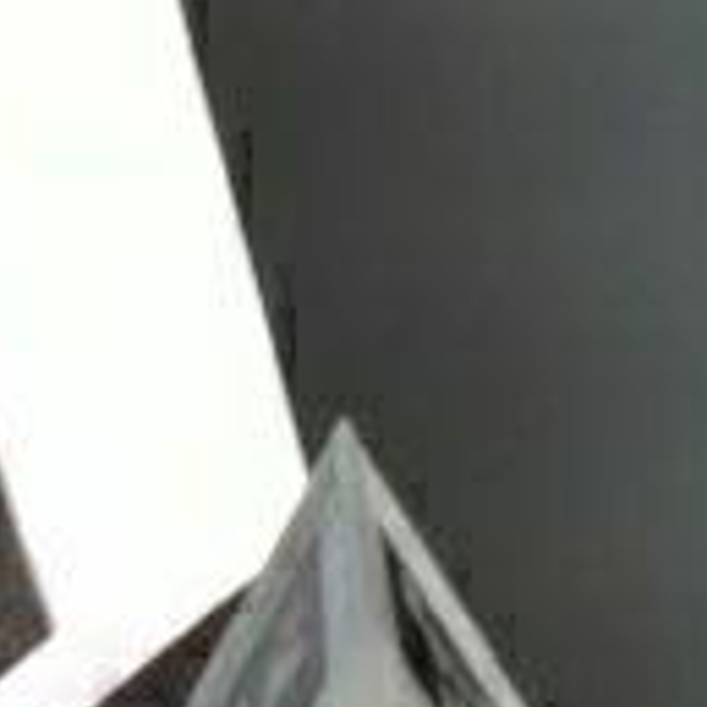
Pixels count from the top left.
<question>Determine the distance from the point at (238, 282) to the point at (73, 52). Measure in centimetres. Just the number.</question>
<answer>3.6</answer>
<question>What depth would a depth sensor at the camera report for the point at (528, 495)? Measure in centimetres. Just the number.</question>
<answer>17.4</answer>
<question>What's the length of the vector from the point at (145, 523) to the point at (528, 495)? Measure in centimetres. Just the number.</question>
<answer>7.5</answer>
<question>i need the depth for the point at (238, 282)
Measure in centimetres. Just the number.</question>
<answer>15.9</answer>
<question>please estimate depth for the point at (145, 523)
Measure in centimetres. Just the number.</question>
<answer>16.2</answer>
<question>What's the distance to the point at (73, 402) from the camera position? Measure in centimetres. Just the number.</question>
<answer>15.7</answer>
